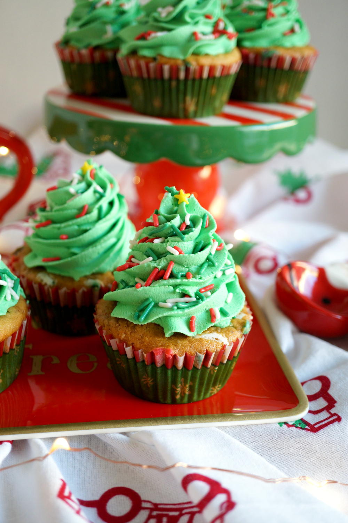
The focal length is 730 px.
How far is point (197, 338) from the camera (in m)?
0.325
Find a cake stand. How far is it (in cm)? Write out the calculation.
Position in the image: (179, 139)
Endpoints: (49, 134), (313, 139)
Apparent size = √((313 - 49)² + (139 - 134)²) = 264 px
Physical size ≈ 15.4 cm
Distance = focal length × physical size / apparent size = 730 × 15.4 / 264 = 42.6 cm
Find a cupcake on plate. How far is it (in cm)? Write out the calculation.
Position in the image: (175, 308)
Endpoints: (167, 402), (184, 193)
Apparent size = √((184 - 167)² + (402 - 193)²) = 210 px
Physical size ≈ 9.4 cm
Distance = focal length × physical size / apparent size = 730 × 9.4 / 210 = 32.7 cm
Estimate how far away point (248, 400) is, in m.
0.336
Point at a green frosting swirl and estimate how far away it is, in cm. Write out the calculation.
Position in the image: (178, 278)
Endpoints: (167, 335), (194, 196)
Apparent size = √((194 - 167)² + (335 - 196)²) = 142 px
Physical size ≈ 6.4 cm
Distance = focal length × physical size / apparent size = 730 × 6.4 / 142 = 32.9 cm
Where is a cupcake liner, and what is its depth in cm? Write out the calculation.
Position in the image: (170, 371)
Endpoints: (110, 364), (229, 375)
Apparent size = √((229 - 110)² + (375 - 364)²) = 120 px
Physical size ≈ 5.5 cm
Distance = focal length × physical size / apparent size = 730 × 5.5 / 120 = 33.5 cm
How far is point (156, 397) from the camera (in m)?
0.339
